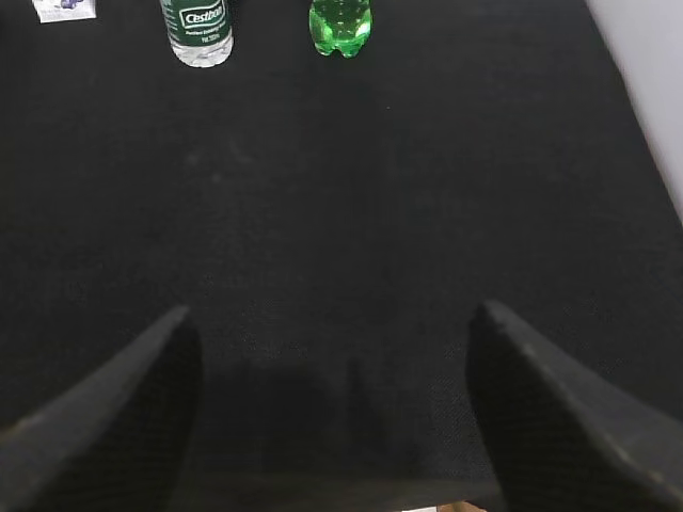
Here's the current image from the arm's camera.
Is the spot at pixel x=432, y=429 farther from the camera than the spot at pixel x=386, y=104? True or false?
False.
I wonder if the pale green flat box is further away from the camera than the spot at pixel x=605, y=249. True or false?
Can't see any pale green flat box.
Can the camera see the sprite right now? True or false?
True.
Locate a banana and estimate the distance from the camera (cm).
Not visible.
